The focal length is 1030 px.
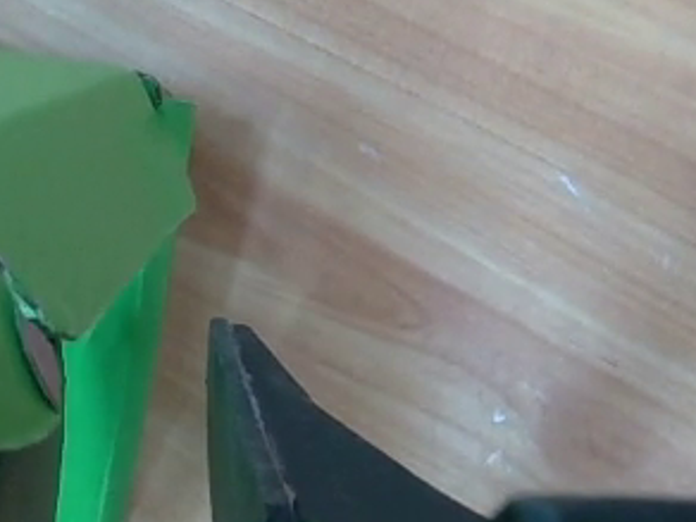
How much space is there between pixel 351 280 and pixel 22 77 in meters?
0.070

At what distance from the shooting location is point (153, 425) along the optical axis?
0.598ft

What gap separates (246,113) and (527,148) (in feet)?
0.154

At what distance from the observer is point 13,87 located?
0.124m

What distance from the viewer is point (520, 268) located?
0.180 meters

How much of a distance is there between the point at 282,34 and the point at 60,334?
9.5 cm

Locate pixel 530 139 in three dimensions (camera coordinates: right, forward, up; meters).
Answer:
(0.029, 0.178, 0.020)

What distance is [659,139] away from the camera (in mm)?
178

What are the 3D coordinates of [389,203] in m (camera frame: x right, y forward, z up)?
(0.006, 0.179, 0.010)

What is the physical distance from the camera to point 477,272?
0.180m

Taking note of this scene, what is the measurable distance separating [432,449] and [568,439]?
2.2 centimetres

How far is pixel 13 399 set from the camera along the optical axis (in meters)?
0.088

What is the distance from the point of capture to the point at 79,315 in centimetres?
9.8

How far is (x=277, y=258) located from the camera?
0.180 m

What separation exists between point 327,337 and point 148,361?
1.23 inches

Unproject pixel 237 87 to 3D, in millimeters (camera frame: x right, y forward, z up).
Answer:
(-20, 177, 30)

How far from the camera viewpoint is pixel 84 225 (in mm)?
109
